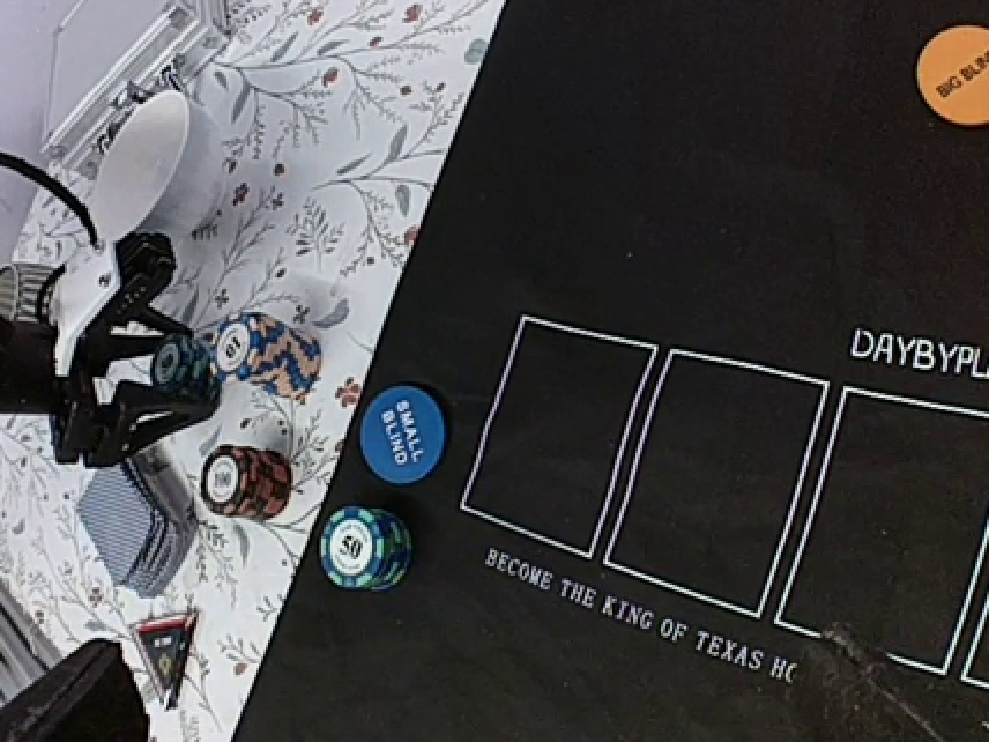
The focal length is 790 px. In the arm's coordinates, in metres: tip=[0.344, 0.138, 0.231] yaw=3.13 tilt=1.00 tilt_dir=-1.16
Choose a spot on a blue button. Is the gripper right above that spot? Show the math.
Blue button: pixel (403, 428)
Where the gripper would land: (783, 625)
Offset right in the picture ≈ -0.171 m
Offset up in the picture ≈ 0.107 m
Picture right, in the arm's axes = (cos(yaw), sin(yaw)) = (cos(3.13), sin(3.13)) = (-1.000, 0.012)
Picture up, in the arm's axes = (-sin(yaw), cos(yaw)) = (-0.012, -1.000)
Move = offset right × picture right + offset up × picture up = -0.171 × (-1.000, 0.012) + 0.107 × (-0.012, -1.000) = (0.170, -0.109) m
New position = tip + move = (0.344, 0.138) + (0.170, -0.109) = (0.514, 0.029) m
Length of the move = √(0.170² + (-0.109)²) = 0.202 m
Lined up (within 0.02 m)? 0.202 ≥ 0.02, so no
